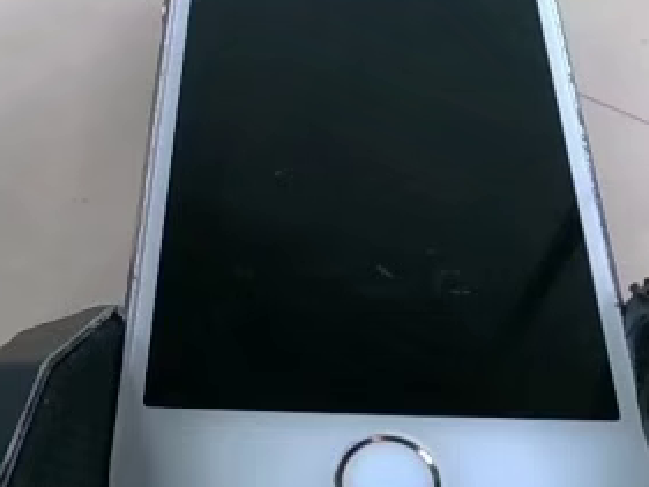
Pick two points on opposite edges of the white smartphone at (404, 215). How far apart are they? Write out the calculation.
True size ≈ 5.5 cm
Edge pixels: (142, 210), (604, 220)
Size in the image = √((604 − 142)² + (220 − 210)²) = 462 px
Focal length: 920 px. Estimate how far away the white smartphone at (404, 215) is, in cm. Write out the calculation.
Depth = focal length × true size / size in the image = 920 × 5.5 / 462 = 11.0 cm
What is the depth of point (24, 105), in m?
0.19
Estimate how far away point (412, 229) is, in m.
0.11
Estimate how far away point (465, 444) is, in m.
0.09
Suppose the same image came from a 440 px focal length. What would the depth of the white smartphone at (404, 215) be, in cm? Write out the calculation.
Depth = focal length × true size / size in the image = 440 × 5.5 / 462 = 5.2 cm
